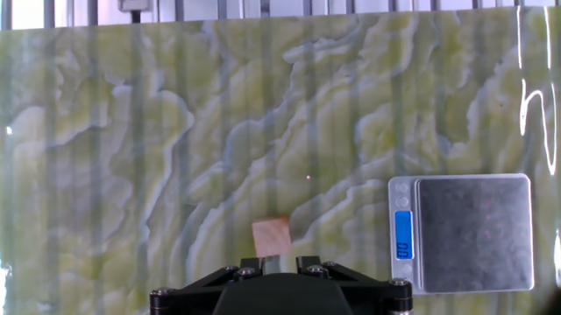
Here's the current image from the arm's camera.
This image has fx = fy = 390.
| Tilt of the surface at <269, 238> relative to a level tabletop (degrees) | 1 |
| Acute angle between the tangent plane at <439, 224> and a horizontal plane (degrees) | 3 |
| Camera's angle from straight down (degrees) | 3 |
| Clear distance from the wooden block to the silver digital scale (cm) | 9.1 |
